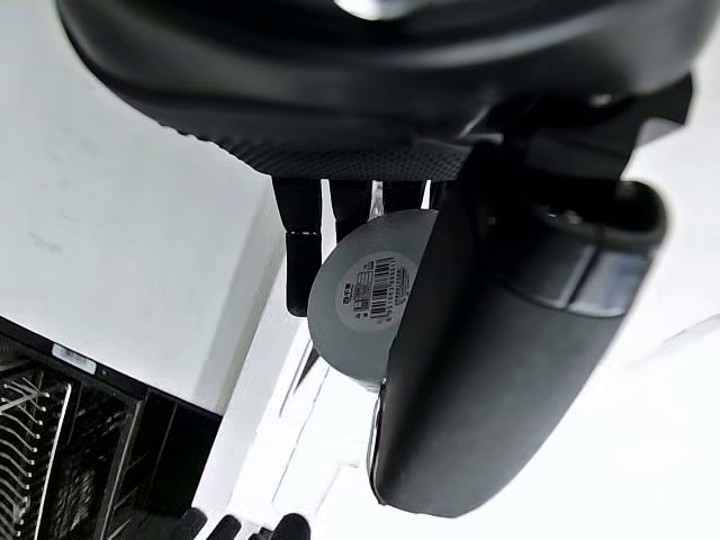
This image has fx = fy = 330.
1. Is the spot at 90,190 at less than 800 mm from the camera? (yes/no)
yes
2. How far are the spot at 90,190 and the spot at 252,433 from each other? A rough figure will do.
I get 341 mm.
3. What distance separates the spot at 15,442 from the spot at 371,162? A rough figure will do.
Approximately 678 mm.
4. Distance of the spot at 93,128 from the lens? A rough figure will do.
Roughly 382 mm.
